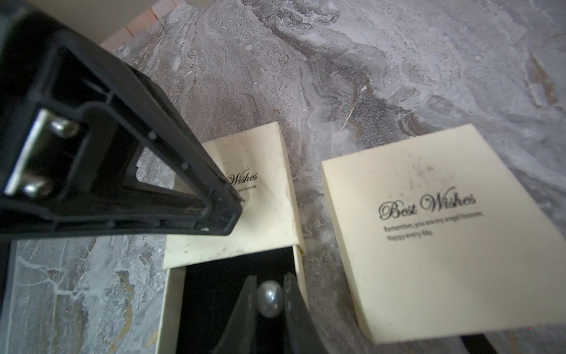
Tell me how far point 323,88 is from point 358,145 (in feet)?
0.227

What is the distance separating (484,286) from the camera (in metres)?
0.074

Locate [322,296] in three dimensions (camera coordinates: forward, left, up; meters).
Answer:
(0.114, -0.030, -0.066)

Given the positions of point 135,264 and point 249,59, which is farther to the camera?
point 249,59

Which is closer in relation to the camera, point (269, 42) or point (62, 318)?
point (62, 318)

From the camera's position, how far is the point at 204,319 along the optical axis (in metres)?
0.106

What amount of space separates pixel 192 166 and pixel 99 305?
0.152m

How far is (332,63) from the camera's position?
202 mm

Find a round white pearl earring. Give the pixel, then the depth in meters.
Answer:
[269,298], 0.077 meters

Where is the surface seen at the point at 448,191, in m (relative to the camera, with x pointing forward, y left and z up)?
(0.091, -0.081, -0.007)

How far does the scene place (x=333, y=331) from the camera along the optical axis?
4.17 inches

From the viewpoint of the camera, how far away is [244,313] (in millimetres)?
70

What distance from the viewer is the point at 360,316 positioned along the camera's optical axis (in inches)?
3.57

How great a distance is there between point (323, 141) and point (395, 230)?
89mm

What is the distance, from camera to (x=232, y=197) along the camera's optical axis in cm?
8.5

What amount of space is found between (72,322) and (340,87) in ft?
0.918

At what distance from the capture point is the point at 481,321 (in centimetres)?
7.0

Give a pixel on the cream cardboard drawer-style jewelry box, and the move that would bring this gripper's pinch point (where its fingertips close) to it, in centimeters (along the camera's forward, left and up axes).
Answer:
(260, 189), offset (2.2, 0.7, 4.2)

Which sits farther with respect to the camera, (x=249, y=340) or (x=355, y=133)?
(x=355, y=133)
